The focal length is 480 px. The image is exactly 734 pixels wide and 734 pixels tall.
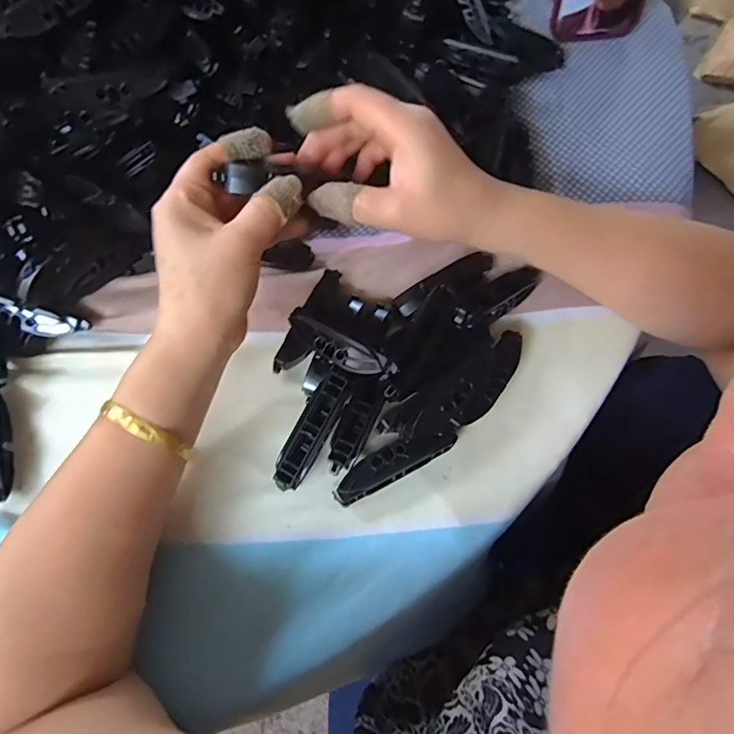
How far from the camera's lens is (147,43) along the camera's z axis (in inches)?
13.06

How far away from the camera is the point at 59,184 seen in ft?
1.10

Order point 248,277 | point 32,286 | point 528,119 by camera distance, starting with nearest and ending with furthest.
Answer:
1. point 248,277
2. point 32,286
3. point 528,119

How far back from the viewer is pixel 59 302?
0.33 metres

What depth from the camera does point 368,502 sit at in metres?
0.29

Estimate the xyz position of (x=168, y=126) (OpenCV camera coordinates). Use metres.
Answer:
(-0.149, -0.179, 0.364)

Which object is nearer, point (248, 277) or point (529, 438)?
point (248, 277)

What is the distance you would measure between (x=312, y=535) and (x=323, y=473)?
37mm

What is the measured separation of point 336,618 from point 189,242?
22.7 cm

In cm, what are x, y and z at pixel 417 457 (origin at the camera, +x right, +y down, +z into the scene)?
(3.1, 5.5, 29.2)

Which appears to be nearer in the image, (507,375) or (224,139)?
(224,139)

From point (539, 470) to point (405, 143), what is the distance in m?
0.21

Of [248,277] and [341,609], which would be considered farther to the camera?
[341,609]

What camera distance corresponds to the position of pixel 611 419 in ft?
1.34

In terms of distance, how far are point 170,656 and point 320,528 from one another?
104 mm

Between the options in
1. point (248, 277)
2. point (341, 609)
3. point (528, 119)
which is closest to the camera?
point (248, 277)

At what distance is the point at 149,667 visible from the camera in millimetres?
256

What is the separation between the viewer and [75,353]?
33.4cm

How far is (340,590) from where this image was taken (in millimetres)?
286

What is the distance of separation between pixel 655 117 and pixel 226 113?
0.35m

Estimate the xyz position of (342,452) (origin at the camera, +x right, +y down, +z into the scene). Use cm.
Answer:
(-1.4, 5.2, 28.9)

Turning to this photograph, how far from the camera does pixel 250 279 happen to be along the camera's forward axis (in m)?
0.25

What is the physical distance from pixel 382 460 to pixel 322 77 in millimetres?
297
